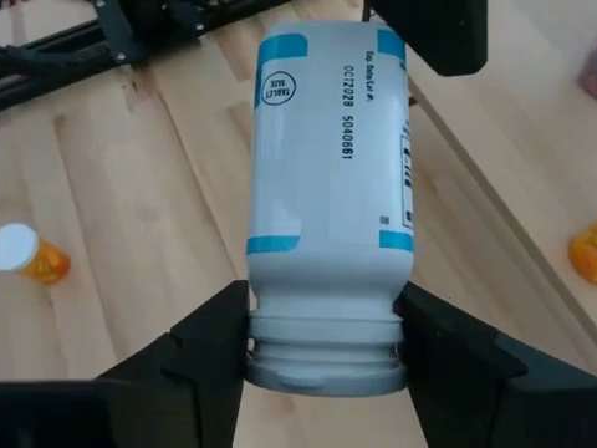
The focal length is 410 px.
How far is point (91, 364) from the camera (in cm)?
38.4
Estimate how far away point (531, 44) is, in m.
0.319
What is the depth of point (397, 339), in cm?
8.7
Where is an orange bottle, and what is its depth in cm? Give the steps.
Position in the image: (23, 254)
Opposite edges: (22, 276), (35, 231)
Apparent size = sqrt((35 - 22)^2 + (276 - 231)^2) = 47 px
Physical size ≈ 4.4 cm
Distance = focal length * physical size / apparent size = 410 * 4.4 / 47 = 38.4 cm
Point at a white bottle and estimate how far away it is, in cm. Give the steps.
Position in the image: (330, 250)
Opposite edges: (251, 208), (411, 208)
Apparent size = 411 - 251 = 160 px
Physical size ≈ 3.4 cm
Distance = focal length * physical size / apparent size = 410 * 3.4 / 160 = 8.7 cm
